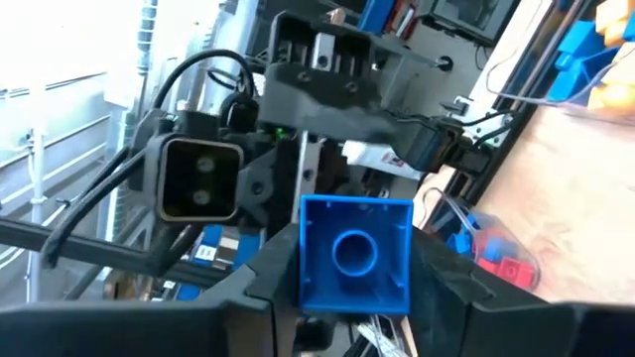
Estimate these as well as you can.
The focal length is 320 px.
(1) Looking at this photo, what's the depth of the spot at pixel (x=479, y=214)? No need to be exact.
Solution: Looks like 51cm.
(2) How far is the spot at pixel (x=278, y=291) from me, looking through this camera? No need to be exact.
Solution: Around 6cm.
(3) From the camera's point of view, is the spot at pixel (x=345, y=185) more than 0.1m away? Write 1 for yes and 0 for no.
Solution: 1
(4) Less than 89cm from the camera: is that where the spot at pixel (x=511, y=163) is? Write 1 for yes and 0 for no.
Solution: 1
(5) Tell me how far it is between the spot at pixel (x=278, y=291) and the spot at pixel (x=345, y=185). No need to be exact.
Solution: Looks like 14cm.
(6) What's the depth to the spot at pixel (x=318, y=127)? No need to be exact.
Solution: Somewhere near 14cm.
